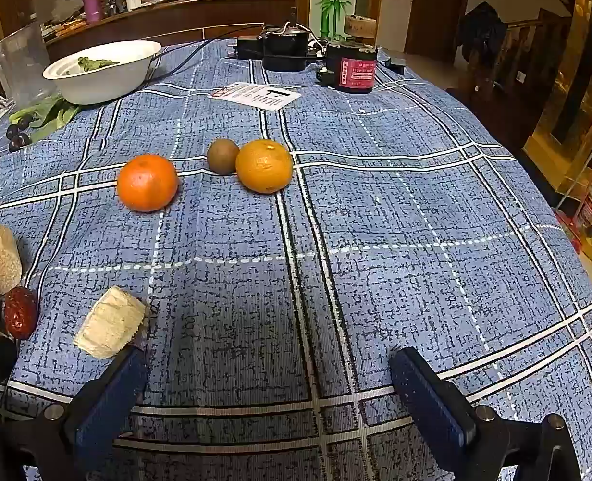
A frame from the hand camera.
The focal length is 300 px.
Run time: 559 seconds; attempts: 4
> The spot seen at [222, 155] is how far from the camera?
Depth: 0.172 metres.
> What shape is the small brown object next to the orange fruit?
Round, like a ball
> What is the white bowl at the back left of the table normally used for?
It is normally used for holding or serving food.
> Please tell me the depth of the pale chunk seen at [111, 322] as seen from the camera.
Roughly 0.092 metres.
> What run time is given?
559 seconds
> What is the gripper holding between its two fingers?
Nothing
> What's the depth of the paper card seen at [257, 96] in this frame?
I'd estimate 0.271 metres.
